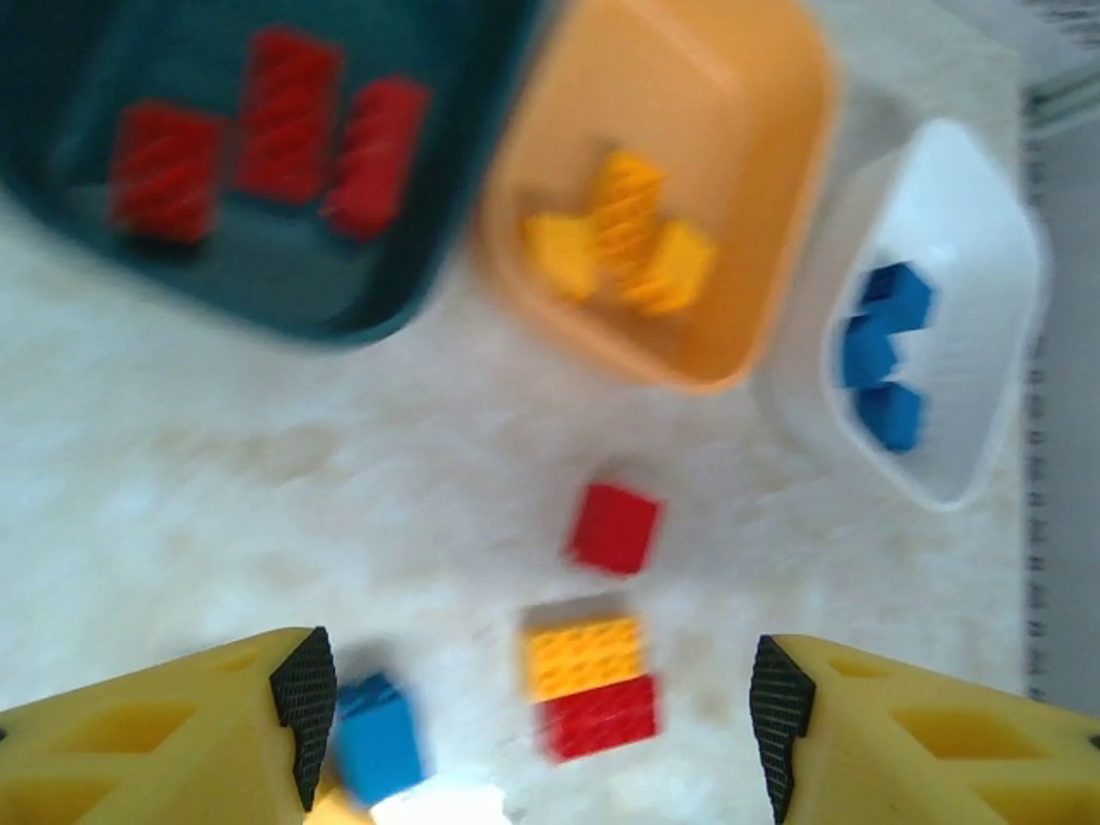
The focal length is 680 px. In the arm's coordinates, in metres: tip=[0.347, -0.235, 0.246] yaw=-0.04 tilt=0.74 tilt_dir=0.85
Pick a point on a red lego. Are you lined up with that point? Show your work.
Red lego: at (169, 145)
Going straight down, the gripper lands at: (278, 541)
Gap right in the image ≈ -0.052 m
Gap up in the image ≈ 0.157 m
Image right, in the arm's axes = (cos(yaw), sin(yaw)) = (cos(-0.04), sin(-0.04)) = (0.999, -0.040)
Image up, in the arm's axes = (-sin(yaw), cos(yaw)) = (0.040, 0.999)
Move = gap right × image right + gap up × image up = -0.052 × (0.999, -0.040) + 0.157 × (0.040, 0.999) = (-0.046, 0.159) m
Target = tip + move = (0.347, -0.235) + (-0.046, 0.159) = (0.301, -0.076) m
Length of the move = √((-0.046)² + 0.159²) = 0.166 m
Lined up (within 0.02 m)? 0.166 ≥ 0.02, so no
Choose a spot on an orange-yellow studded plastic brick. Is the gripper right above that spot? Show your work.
Orange-yellow studded plastic brick: at (581, 657)
Going straight down, the gripper lands at: (278, 541)
Gap right in the image ≈ 0.143 m
Gap up in the image ≈ -0.060 m
Image right, in the arm's axes = (cos(yaw), sin(yaw)) = (cos(-0.04), sin(-0.04)) = (0.999, -0.040)
Image up, in the arm's axes = (-sin(yaw), cos(yaw)) = (0.040, 0.999)
Move = gap right × image right + gap up × image up = 0.143 × (0.999, -0.040) + (-0.060) × (0.040, 0.999) = (0.140, -0.066) m
Target = tip + move = (0.347, -0.235) + (0.140, -0.066) = (0.487, -0.301) m
Length of the move = √(0.140² + (-0.066)²) = 0.155 m
Lined up (within 0.02 m)? 0.155 ≥ 0.02, so no
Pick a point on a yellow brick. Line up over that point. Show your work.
Yellow brick: at (559, 239)
Going straight down, the gripper lands at: (278, 541)
Gap right in the image ≈ 0.117 m
Gap up in the image ≈ 0.145 m
Image right, in the arm's axes = (cos(yaw), sin(yaw)) = (cos(-0.04), sin(-0.04)) = (0.999, -0.040)
Image up, in the arm's axes = (-sin(yaw), cos(yaw)) = (0.040, 0.999)
Move = gap right × image right + gap up × image up = 0.117 × (0.999, -0.040) + 0.145 × (0.040, 0.999) = (0.123, 0.140) m
Target = tip + move = (0.347, -0.235) + (0.123, 0.140) = (0.470, -0.095) m
Length of the move = √(0.123² + 0.140²) = 0.186 m
Lined up to begin with (within 0.02 m)? 0.186 ≥ 0.02, so no
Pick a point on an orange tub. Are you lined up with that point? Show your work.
Orange tub: at (719, 90)
Going straight down, the gripper lands at: (278, 541)
Gap right in the image ≈ 0.249 m
Gap up in the image ≈ 0.275 m
Image right, in the arm's axes = (cos(yaw), sin(yaw)) = (cos(-0.04), sin(-0.04)) = (0.999, -0.040)
Image up, in the arm's axes = (-sin(yaw), cos(yaw)) = (0.040, 0.999)
Move = gap right × image right + gap up × image up = 0.249 × (0.999, -0.040) + 0.275 × (0.040, 0.999) = (0.260, 0.265) m
Target = tip + move = (0.347, -0.235) + (0.260, 0.265) = (0.607, 0.030) m
Length of the move = √(0.260² + 0.265²) = 0.371 m
Lined up (within 0.02 m)? 0.371 ≥ 0.02, so no
